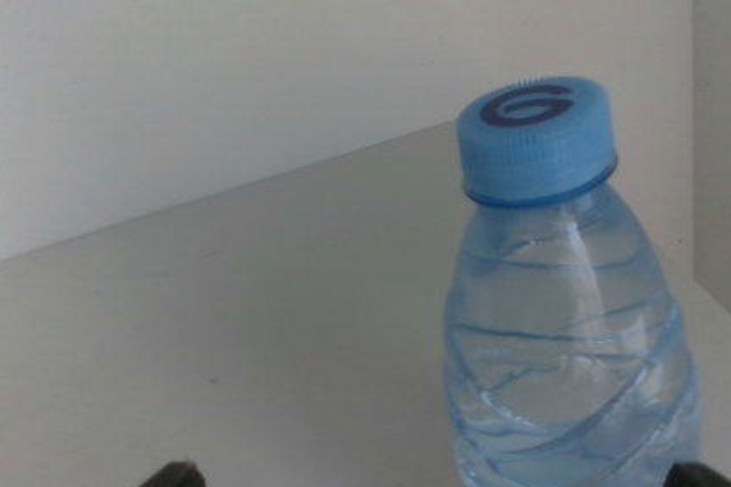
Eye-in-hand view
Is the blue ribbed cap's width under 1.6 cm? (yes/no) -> no
